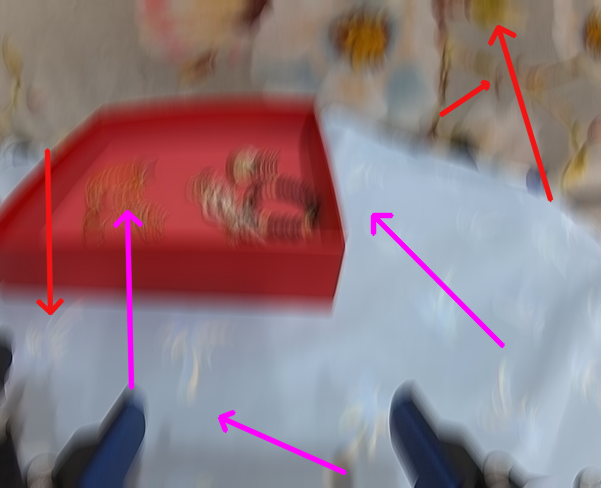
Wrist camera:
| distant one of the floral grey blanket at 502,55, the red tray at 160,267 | the floral grey blanket |
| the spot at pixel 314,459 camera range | 5.3 inches |
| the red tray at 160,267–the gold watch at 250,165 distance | 6.4 inches |
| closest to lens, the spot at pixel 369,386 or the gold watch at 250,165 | the spot at pixel 369,386 |
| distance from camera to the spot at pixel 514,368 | 7.4 inches |
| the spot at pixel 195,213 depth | 11.3 inches |
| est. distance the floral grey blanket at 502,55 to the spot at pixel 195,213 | 15.5 inches |
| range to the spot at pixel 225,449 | 5.3 inches |
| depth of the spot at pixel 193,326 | 7.7 inches |
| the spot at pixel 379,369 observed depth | 7.2 inches |
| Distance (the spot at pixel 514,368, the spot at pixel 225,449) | 6.9 inches |
